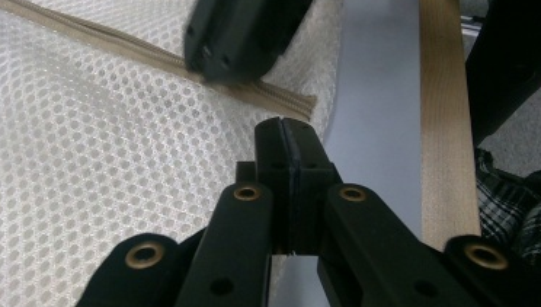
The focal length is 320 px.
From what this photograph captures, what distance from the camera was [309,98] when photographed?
11.8 cm

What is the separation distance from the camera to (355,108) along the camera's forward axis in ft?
0.420

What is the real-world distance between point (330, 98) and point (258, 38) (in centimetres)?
4.6

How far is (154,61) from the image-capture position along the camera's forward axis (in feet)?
0.379

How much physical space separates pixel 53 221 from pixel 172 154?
41 mm

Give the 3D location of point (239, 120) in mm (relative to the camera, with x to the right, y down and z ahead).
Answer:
(-11, -12, 110)

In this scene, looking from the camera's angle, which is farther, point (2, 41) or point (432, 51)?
point (432, 51)

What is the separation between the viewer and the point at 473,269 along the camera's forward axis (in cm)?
4.9

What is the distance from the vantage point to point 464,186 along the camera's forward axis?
138mm

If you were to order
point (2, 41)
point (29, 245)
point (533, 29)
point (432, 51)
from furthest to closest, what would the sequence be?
point (533, 29)
point (432, 51)
point (2, 41)
point (29, 245)

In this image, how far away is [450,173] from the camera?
14.0 centimetres

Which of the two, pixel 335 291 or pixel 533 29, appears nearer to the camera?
pixel 335 291

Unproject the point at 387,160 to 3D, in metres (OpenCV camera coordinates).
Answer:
(0.044, 0.003, 0.120)

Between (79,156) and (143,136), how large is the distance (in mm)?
21

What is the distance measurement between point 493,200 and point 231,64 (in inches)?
7.86

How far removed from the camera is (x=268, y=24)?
0.084 meters

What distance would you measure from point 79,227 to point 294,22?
0.089 meters

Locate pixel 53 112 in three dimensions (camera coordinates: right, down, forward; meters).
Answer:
(-0.076, -0.014, 0.107)

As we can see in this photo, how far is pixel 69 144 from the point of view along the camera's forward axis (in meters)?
0.103

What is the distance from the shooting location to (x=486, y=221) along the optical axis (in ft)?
0.633

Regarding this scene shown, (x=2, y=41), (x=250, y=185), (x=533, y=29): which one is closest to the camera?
(x=250, y=185)

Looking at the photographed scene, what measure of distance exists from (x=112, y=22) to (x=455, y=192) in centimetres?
16.0
